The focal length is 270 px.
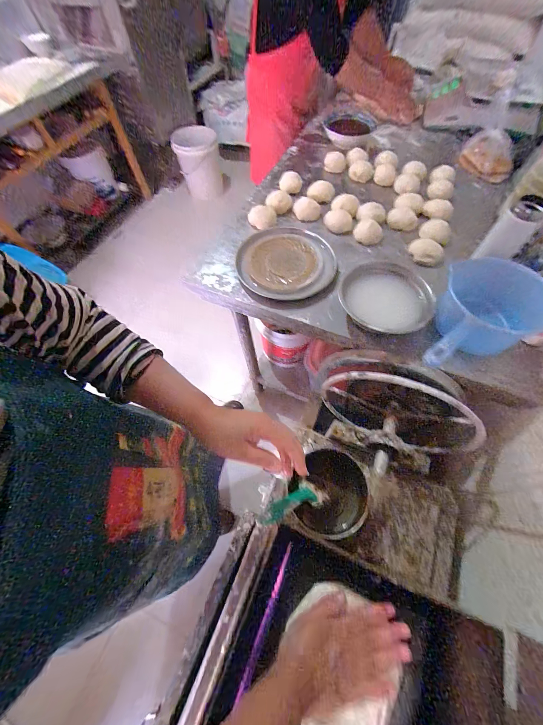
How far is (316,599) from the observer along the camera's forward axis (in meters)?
0.359

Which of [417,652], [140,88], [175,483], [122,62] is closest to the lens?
[417,652]

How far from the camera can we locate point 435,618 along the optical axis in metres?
0.329

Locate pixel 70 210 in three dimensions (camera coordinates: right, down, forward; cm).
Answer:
(-132.3, -101.4, 185.0)

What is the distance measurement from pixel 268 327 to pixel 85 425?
78.3cm

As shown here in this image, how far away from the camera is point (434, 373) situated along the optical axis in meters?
0.516

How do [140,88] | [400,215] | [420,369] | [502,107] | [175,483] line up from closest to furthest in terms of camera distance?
[175,483] → [420,369] → [400,215] → [502,107] → [140,88]

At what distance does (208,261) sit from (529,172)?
849 millimetres

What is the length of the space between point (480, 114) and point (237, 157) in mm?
1831

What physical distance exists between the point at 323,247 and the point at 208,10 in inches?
81.83

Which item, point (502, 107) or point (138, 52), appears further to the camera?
point (138, 52)

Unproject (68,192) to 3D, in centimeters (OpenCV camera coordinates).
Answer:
(-129.0, -108.8, 178.3)

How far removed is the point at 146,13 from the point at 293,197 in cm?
168.0

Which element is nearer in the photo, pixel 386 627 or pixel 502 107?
pixel 386 627

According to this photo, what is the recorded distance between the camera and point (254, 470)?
3.543ft

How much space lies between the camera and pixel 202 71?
1.619 meters

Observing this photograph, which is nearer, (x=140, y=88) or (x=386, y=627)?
(x=386, y=627)

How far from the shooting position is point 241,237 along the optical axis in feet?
2.317

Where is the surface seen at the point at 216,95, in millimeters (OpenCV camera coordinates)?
(-386, -1905, 1937)

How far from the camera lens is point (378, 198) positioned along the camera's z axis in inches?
31.40

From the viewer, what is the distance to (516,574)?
0.407 meters

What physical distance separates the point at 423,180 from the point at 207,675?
125.6 cm

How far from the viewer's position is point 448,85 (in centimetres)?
105.9
